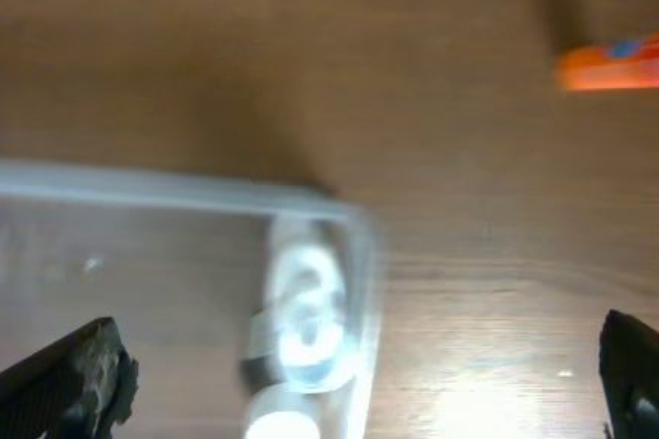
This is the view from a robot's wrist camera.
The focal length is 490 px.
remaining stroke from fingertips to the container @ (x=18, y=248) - 0.180 m
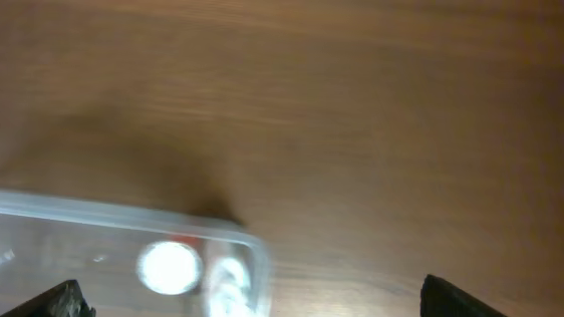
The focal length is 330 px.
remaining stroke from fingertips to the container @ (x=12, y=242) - 0.206 m
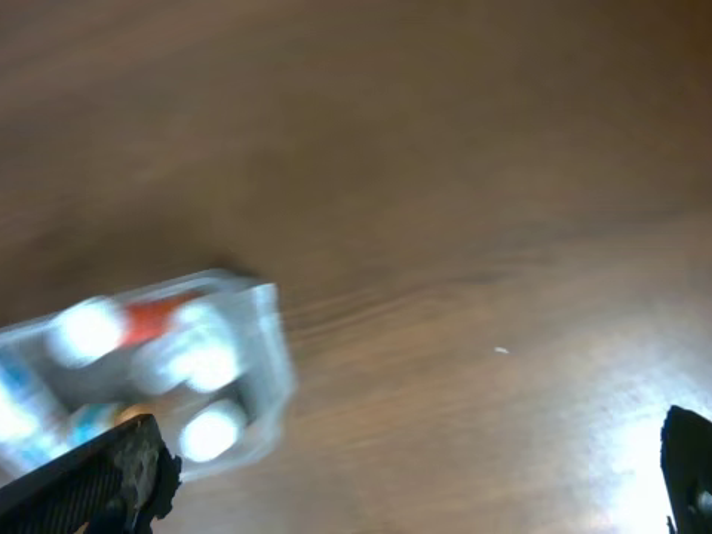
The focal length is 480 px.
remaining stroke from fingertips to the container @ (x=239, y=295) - 0.251 m
